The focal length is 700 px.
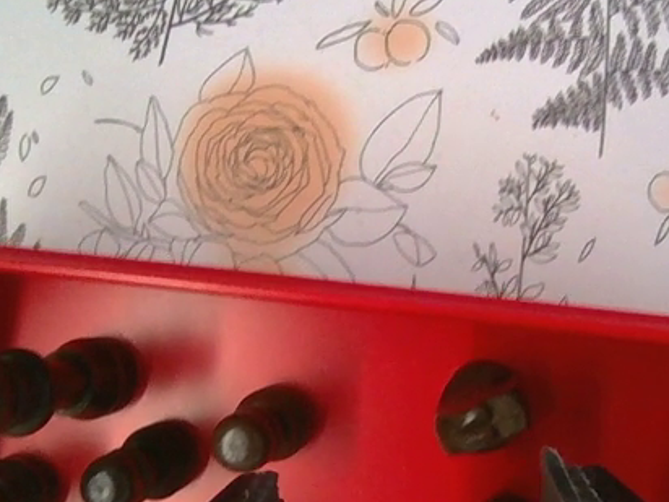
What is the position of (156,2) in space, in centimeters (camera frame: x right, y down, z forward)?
(-4.2, -5.9, 17.2)

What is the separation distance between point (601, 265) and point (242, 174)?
8.3 cm

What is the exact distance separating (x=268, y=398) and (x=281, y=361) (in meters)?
0.01

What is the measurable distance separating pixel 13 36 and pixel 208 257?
74 mm

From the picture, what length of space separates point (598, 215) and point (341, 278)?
5.8 cm

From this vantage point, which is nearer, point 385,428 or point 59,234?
point 385,428

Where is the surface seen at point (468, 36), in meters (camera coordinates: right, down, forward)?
(0.031, -0.049, 0.157)

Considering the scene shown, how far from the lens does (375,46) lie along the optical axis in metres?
0.16

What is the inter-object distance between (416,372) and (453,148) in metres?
0.05

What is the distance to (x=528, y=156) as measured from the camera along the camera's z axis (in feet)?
0.50

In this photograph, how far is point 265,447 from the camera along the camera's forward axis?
0.421 ft

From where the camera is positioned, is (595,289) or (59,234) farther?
(59,234)

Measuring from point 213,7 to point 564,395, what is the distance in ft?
0.39

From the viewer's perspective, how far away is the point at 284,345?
156 millimetres

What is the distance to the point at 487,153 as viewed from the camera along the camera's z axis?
0.15m

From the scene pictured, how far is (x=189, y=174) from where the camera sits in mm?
167

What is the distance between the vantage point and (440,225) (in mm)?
154

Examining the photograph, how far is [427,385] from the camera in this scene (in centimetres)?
14.9

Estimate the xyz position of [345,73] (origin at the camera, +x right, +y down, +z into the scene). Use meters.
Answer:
(0.003, -0.041, 0.162)

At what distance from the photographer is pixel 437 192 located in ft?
0.51
